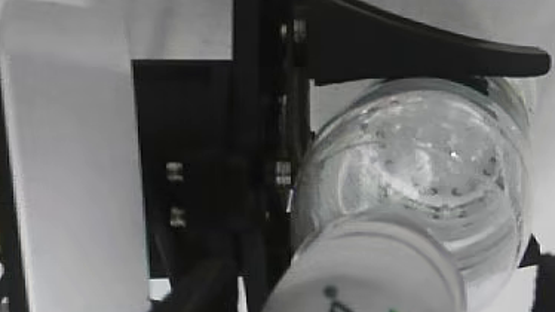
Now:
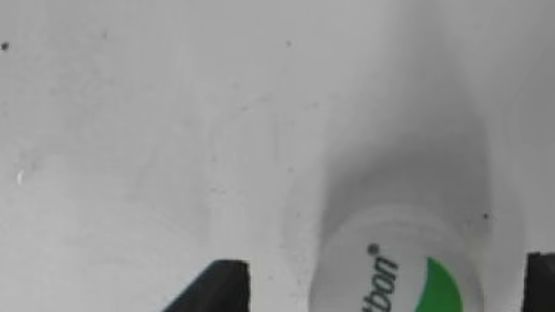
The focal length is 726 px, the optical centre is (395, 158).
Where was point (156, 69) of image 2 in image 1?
out of view
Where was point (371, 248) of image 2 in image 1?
out of view
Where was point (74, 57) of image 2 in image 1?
out of view
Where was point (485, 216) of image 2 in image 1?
out of view
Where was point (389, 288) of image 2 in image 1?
out of view
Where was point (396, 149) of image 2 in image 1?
out of view
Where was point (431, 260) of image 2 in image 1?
out of view
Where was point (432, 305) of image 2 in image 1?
out of view
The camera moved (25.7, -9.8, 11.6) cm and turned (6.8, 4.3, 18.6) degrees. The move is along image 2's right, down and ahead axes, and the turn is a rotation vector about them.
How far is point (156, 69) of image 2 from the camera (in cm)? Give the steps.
In image 1: out of view, so can't triangulate
Depth by eye ≈ 12.6 cm
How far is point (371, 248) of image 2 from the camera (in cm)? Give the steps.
In image 1: out of view, so can't triangulate
Depth by eye ≈ 12.0 cm
